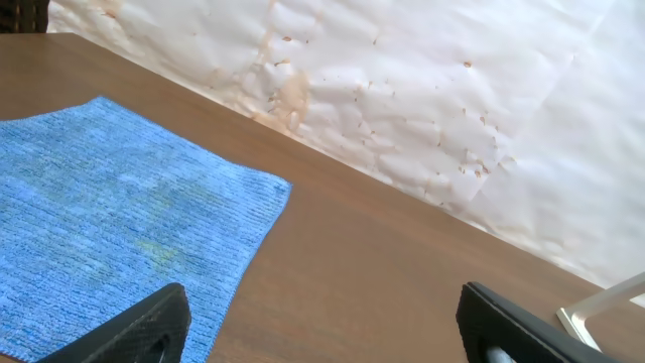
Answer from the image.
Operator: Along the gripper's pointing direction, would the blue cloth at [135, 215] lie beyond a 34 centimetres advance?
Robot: no
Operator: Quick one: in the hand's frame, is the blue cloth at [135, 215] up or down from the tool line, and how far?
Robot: down 9.4 centimetres
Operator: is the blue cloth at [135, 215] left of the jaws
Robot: yes
